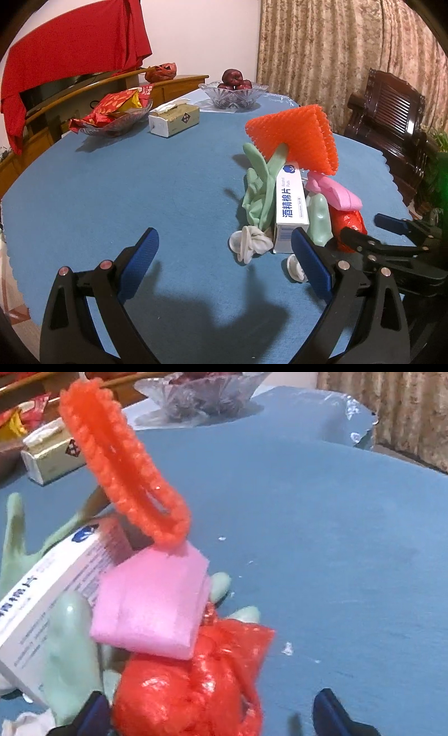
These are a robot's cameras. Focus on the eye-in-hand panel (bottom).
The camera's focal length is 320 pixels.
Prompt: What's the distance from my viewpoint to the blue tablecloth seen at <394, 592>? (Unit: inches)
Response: 7.5 inches

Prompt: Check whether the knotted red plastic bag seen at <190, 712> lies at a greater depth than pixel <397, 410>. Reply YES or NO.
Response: NO

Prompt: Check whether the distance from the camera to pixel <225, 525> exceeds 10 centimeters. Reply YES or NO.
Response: YES

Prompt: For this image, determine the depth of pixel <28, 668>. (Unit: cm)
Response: 11.9 centimeters

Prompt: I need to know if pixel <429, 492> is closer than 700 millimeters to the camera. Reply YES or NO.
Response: YES

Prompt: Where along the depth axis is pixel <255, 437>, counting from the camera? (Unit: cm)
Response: 42.9 centimeters

